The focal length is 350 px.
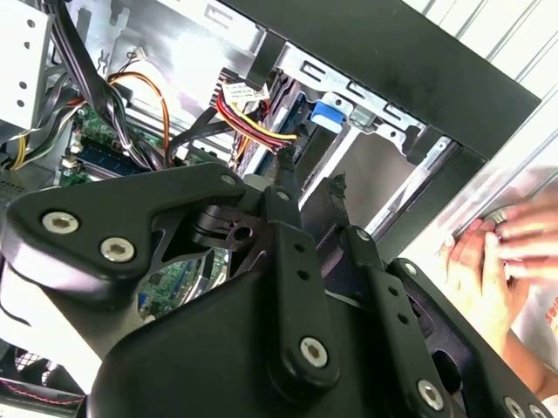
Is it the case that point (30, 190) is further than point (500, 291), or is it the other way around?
point (500, 291)

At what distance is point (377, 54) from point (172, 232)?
118 mm

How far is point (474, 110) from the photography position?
0.539 feet

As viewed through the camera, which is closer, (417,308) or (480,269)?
(417,308)

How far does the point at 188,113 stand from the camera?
1.109ft

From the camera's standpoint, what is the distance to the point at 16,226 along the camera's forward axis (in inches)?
2.44

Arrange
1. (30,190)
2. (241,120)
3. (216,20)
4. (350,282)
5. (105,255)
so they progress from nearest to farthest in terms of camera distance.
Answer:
(105,255)
(350,282)
(216,20)
(241,120)
(30,190)

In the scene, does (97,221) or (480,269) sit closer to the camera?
(97,221)

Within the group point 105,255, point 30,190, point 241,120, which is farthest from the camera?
point 30,190

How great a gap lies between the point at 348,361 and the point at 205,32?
301 millimetres

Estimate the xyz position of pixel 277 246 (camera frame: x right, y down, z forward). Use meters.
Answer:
(0.000, 0.010, 0.088)

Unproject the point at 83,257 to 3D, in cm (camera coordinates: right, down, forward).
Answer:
(-3.5, 0.9, 6.3)

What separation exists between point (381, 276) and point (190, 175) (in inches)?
2.46

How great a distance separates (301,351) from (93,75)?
8.10 inches

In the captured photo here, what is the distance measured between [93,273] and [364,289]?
67 mm

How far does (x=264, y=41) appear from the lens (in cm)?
15.0

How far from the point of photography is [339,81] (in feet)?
0.53

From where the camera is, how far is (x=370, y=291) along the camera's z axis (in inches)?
3.59

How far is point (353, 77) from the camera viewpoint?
15.5 cm

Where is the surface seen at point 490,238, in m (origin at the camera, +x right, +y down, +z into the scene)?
(0.232, 0.034, 0.373)

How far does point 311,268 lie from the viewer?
8.6cm

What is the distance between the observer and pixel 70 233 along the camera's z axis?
0.07m

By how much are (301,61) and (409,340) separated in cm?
12.5
